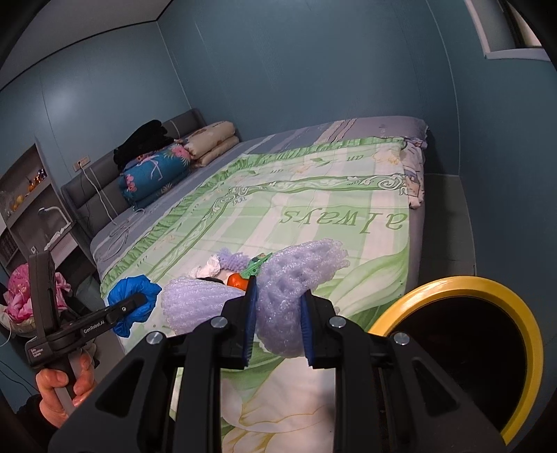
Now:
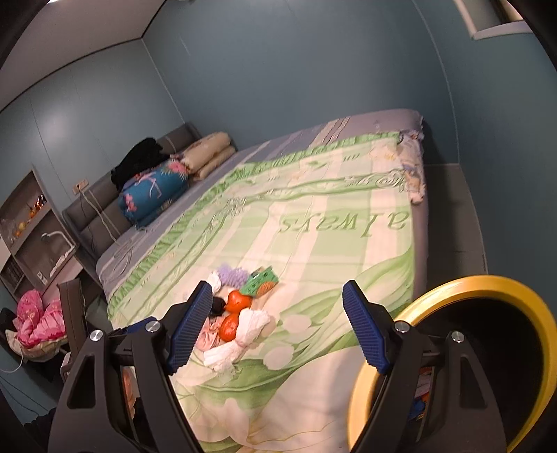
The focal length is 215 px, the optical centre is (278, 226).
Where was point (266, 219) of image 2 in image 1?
[268, 209]
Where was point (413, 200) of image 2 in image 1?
[411, 204]
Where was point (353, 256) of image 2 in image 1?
[351, 250]
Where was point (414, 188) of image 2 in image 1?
[413, 193]
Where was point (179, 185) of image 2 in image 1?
[181, 170]
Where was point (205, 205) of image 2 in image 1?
[206, 191]
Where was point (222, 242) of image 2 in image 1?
[222, 228]
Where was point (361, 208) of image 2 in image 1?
[361, 207]
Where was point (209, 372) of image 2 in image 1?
hidden
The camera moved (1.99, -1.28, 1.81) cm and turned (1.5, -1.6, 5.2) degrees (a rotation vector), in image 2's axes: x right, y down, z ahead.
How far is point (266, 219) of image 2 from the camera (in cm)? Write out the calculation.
Same point in image 1: (268, 209)
Lens distortion: small
With the camera's turn undone = (268, 209) rotated by (-1.5, 1.6, -5.2) degrees = (273, 215)
Disparity in x = 273 − 266 = 7 px, too small to triangulate
Estimated depth ≈ 67.1 cm
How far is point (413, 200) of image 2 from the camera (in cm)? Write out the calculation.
Same point in image 1: (411, 204)
Lens distortion: too large to triangulate
Estimated depth ≈ 43.4 cm
